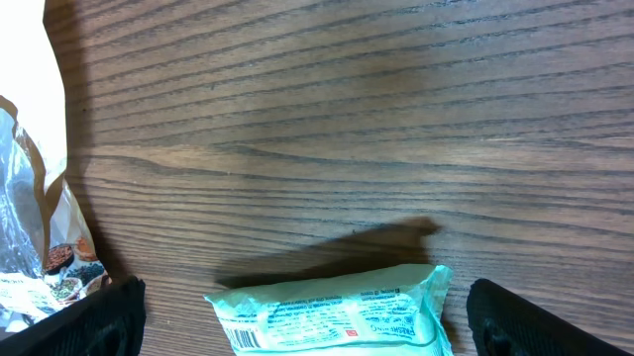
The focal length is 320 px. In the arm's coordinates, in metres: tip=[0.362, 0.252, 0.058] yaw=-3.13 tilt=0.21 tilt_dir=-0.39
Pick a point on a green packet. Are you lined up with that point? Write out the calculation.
Green packet: pixel (367, 312)
Going straight down, the gripper lands at: (340, 205)
Gap right in the image ≈ 0.017 m
Gap up in the image ≈ -0.038 m
Image right, in the arm's axes = (cos(yaw), sin(yaw)) = (cos(-3.13), sin(-3.13)) = (-1.000, -0.012)
Image up, in the arm's axes = (-sin(yaw), cos(yaw)) = (0.012, -1.000)
Move = gap right × image right + gap up × image up = 0.017 × (-1.000, -0.012) + (-0.038) × (0.012, -1.000) = (-0.017, 0.038) m
New position = tip + move = (0.362, 0.252) + (-0.017, 0.038) = (0.345, 0.290) m
Distance to move = √((-0.017)² + 0.038²) = 0.042 m
Lined up (within 0.02 m)? 0.042 ≥ 0.02, so no
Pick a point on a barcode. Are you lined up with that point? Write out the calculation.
Barcode: pixel (243, 339)
Going straight down, the gripper lands at: (340, 205)
Gap right in the image ≈ -0.044 m
Gap up in the image ≈ -0.067 m
Image right, in the arm's axes = (cos(yaw), sin(yaw)) = (cos(-3.13), sin(-3.13)) = (-1.000, -0.012)
Image up, in the arm's axes = (-sin(yaw), cos(yaw)) = (0.012, -1.000)
Move = gap right × image right + gap up × image up = -0.044 × (-1.000, -0.012) + (-0.067) × (0.012, -1.000) = (0.043, 0.068) m
New position = tip + move = (0.362, 0.252) + (0.043, 0.068) = (0.405, 0.320) m
Distance to move = √(0.043² + 0.068²) = 0.080 m
Lined up (within 0.02 m)? 0.080 ≥ 0.02, so no
